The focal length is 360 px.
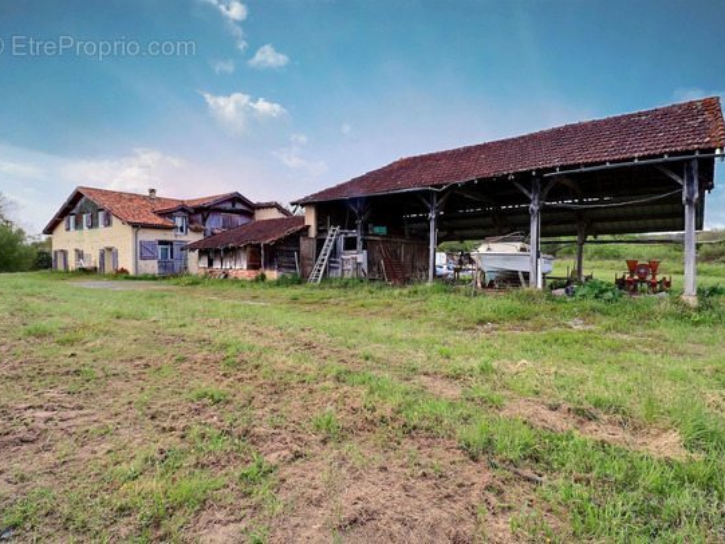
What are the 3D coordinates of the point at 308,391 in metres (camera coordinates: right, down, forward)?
(-0.56, 1.26, 3.78)

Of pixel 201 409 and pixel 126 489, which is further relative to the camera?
pixel 201 409

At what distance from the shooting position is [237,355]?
5018mm

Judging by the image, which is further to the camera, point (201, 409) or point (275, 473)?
point (201, 409)

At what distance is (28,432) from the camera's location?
2.97 metres

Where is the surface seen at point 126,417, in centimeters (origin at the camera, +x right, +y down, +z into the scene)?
(-207, 128, 321)

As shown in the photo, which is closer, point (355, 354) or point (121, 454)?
point (121, 454)

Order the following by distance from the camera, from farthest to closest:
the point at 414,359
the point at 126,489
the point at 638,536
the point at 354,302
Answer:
the point at 354,302 → the point at 414,359 → the point at 126,489 → the point at 638,536

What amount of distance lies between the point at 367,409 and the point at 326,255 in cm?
1386

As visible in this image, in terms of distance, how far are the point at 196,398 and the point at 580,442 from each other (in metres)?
3.44

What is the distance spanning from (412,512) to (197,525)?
1.19 metres

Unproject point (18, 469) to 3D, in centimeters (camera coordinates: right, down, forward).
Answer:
(-231, 133, 248)

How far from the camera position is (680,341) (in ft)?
19.6

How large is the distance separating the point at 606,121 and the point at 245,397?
13767mm

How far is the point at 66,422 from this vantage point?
3.12 m

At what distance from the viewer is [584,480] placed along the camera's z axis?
7.66 ft

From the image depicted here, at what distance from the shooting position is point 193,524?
78.8 inches

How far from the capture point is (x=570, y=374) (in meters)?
4.25

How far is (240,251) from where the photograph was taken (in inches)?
810

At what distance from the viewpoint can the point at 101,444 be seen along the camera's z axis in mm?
2781

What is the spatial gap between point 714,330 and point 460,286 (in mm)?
7011

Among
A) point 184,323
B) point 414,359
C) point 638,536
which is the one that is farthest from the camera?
point 184,323

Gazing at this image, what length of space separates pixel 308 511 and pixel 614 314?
8448 mm
